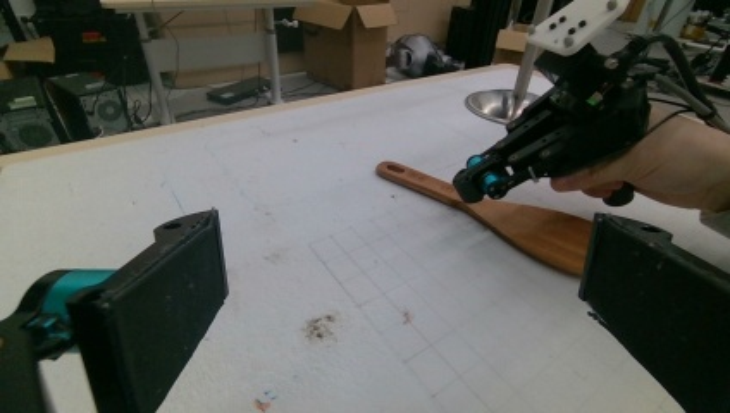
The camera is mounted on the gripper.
Say whether pixel (x=302, y=345) sits closer to the lens than pixel (x=167, y=117) does. Write 1 for yes and 0 for no.
1
Say whether pixel (x=266, y=24) sits closer to the lens than pixel (x=315, y=88) does. Write 1 for yes and 0 for no.
1
Say whether pixel (x=35, y=104) sits closer to the lens than pixel (x=303, y=35) does. Write 1 for yes and 0 for no.
1
Could you tell me how far apart pixel (x=303, y=35) and pixel (x=35, y=104) really are? A rough figure will do.
about 6 ft
Pixel (x=519, y=62): more than 4 ft from the lens or not? Write 1 for yes and 0 for no.
1
